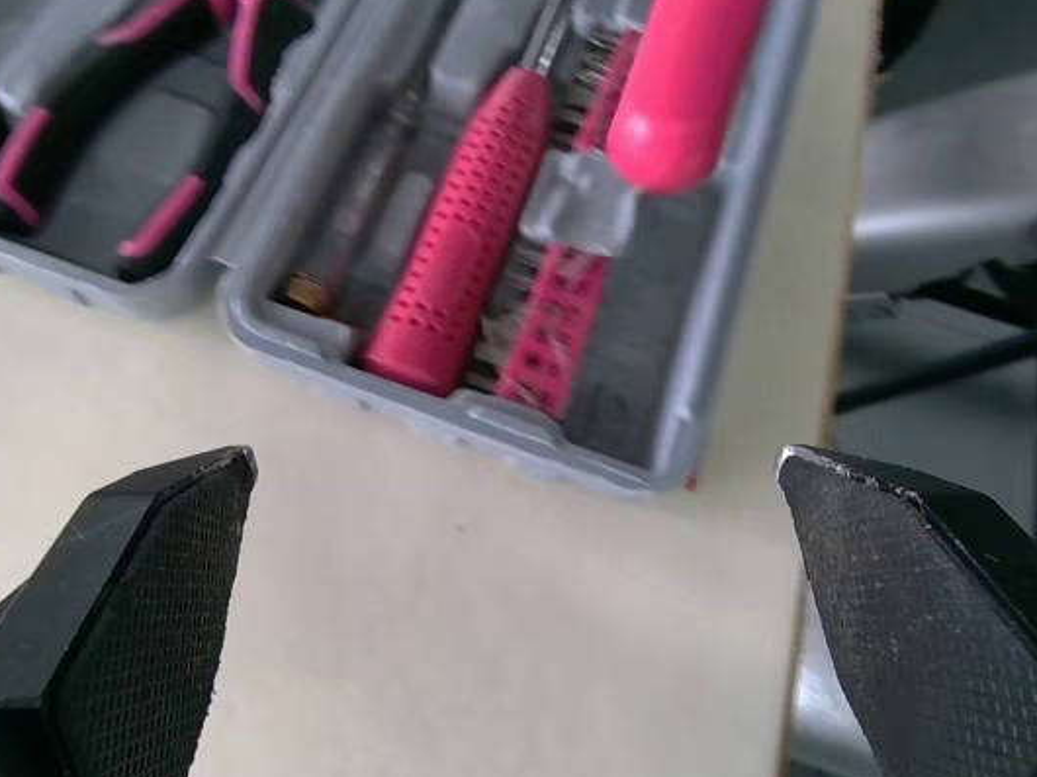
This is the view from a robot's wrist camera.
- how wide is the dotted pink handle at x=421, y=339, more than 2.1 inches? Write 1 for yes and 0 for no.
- 0
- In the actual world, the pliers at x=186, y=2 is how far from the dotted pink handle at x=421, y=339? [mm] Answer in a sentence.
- The Euclidean distance from the pliers at x=186, y=2 to the dotted pink handle at x=421, y=339 measures 124 millimetres.
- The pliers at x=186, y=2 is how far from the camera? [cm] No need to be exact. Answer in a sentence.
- The pliers at x=186, y=2 lies at roughly 22 centimetres from the camera.
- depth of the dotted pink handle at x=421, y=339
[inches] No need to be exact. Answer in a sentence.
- The estimated depth of the dotted pink handle at x=421, y=339 from the camera is 7 inches.
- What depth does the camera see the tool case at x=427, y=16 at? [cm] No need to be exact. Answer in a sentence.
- The estimated depth of the tool case at x=427, y=16 from the camera is 23 centimetres.
